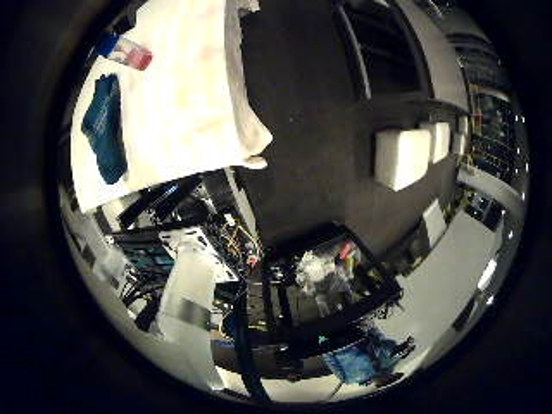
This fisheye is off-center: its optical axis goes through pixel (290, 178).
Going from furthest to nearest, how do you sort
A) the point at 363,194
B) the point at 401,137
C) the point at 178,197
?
the point at 363,194, the point at 401,137, the point at 178,197

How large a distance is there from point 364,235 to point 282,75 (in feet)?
5.730

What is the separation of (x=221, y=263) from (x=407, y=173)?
1337 mm

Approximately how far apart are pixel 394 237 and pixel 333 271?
5.295ft

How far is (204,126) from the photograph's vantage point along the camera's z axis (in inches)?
8.22

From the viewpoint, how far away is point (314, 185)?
957 mm

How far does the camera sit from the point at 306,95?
816 mm

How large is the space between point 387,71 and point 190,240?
168.8 cm

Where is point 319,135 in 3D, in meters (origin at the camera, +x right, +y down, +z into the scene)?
(0.177, -0.252, 0.893)

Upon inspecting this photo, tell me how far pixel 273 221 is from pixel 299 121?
73.9cm

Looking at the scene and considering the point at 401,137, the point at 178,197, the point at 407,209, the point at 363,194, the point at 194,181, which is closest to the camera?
the point at 178,197

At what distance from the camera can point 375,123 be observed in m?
1.001

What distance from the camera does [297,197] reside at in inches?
37.03

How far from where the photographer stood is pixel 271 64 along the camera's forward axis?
715mm

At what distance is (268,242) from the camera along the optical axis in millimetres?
960

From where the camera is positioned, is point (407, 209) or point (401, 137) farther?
point (407, 209)

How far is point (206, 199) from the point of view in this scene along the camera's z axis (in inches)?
20.85

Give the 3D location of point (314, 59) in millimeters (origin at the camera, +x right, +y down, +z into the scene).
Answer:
(148, -829, 773)

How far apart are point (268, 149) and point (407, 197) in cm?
191.2

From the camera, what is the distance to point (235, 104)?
0.783 feet

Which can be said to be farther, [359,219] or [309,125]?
[359,219]

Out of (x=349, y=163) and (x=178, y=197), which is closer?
(x=178, y=197)

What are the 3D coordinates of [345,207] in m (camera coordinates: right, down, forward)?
(0.456, 0.328, 1.096)
